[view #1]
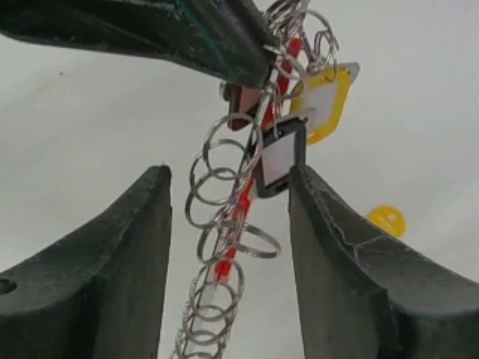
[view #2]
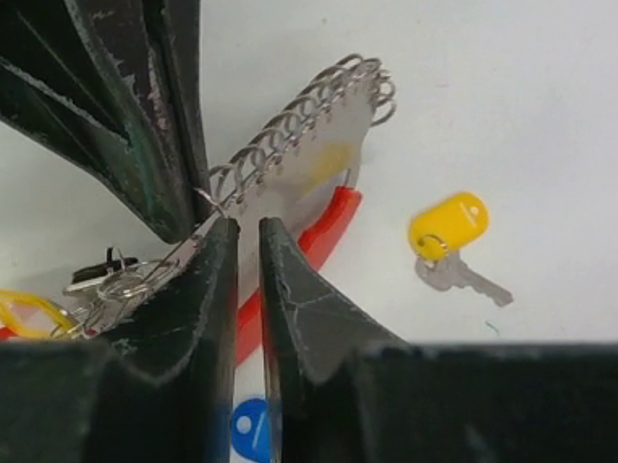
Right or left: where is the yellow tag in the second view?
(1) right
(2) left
(2) left

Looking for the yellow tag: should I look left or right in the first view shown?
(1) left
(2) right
(2) right

